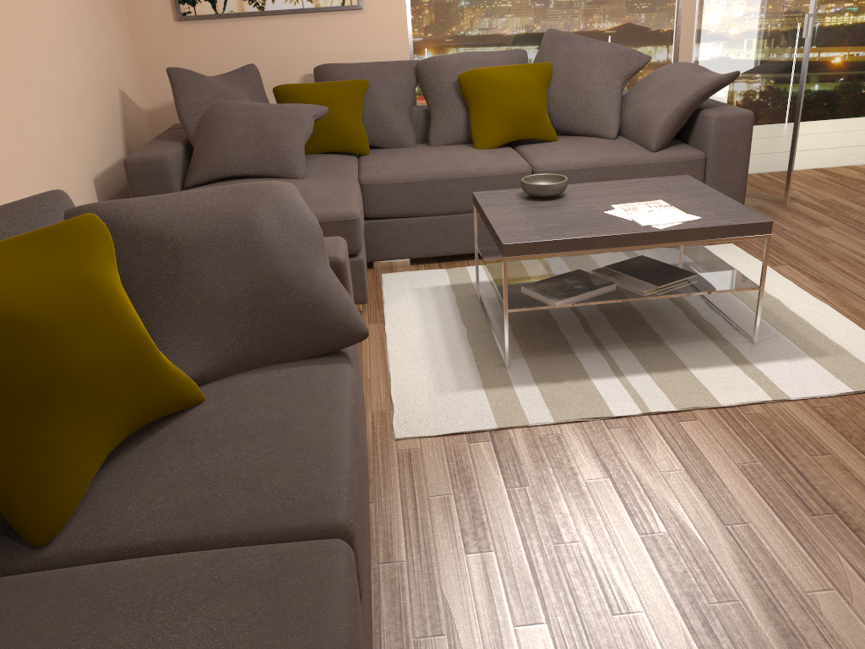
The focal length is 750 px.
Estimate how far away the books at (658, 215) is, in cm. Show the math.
Opposite edges: (613, 204), (697, 219)
Physical span ≈ 36.7 cm
Span in pixels = √((697 - 613)² + (219 - 204)²) = 85 px
Depth = focal length · physical span / span in pixels = 750 · 36.7 / 85 = 323.8 cm
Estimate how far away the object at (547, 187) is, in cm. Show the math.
Opposite edges: (521, 183), (567, 183)
Physical span ≈ 22.4 cm
Span in pixels = 567 - 521 = 46 px
Depth = focal length · physical span / span in pixels = 750 · 22.4 / 46 = 365.2 cm
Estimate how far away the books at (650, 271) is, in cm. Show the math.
Opposite edges: (605, 267), (695, 274)
Physical span ≈ 40.6 cm
Span in pixels = √((695 - 605)² + (274 - 267)²) = 90 px
Depth = focal length · physical span / span in pixels = 750 · 40.6 / 90 = 338.3 cm
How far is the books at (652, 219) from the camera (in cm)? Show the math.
Opposite edges: (605, 211), (699, 218)
Physical span ≈ 40.5 cm
Span in pixels = √((699 - 605)² + (218 - 211)²) = 94 px
Depth = focal length · physical span / span in pixels = 750 · 40.5 / 94 = 323.1 cm
